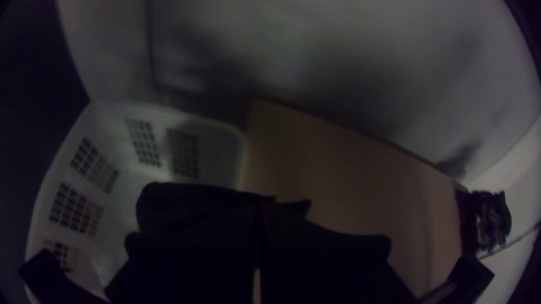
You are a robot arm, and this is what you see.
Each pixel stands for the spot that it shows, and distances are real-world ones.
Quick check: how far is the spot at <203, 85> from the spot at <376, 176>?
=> 59.9 cm
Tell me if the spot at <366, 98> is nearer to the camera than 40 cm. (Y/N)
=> N
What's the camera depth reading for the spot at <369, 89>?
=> 49.0 cm
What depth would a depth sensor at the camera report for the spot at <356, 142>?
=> 46.4 cm
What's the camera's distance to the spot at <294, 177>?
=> 37.0 cm
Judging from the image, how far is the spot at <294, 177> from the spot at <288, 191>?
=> 3.3 cm
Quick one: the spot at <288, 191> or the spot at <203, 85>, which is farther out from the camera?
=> The spot at <203, 85>
